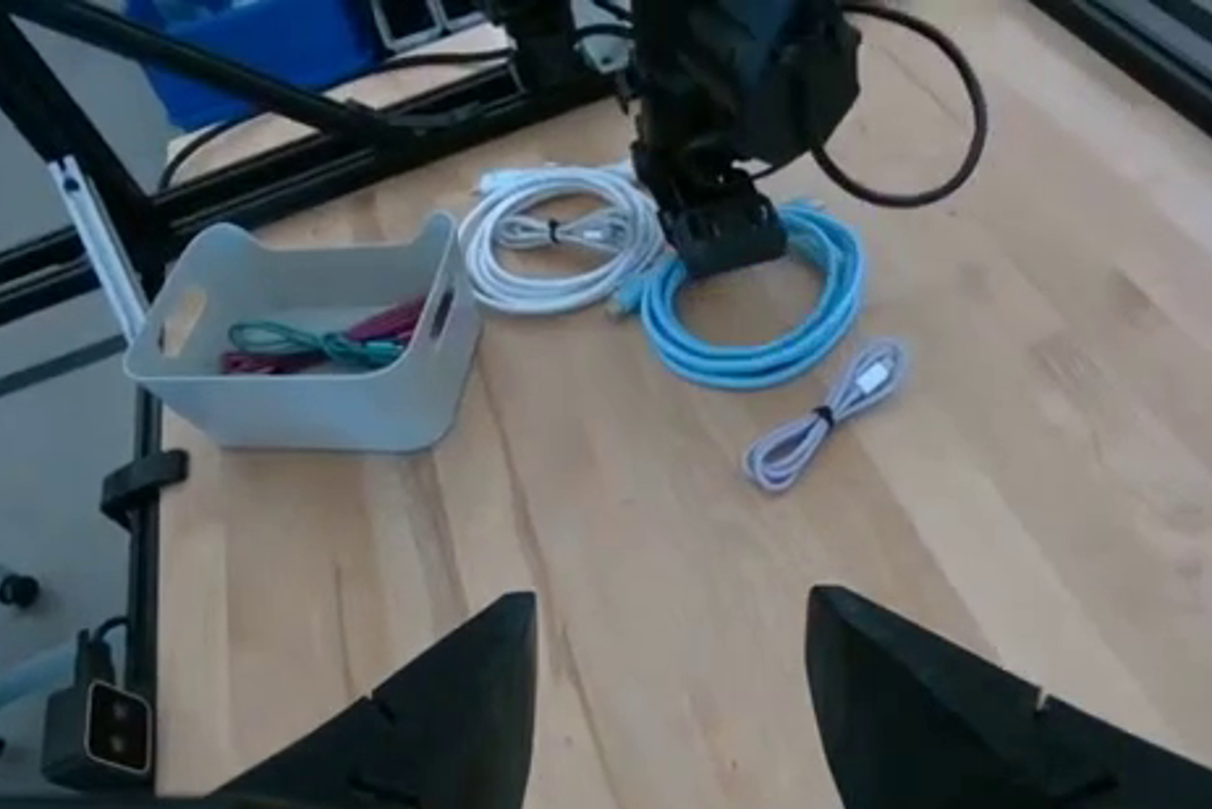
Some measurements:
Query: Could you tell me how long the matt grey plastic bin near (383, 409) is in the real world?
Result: I'd guess 8.6 inches.
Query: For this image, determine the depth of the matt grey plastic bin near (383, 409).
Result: It's 19.6 inches away.
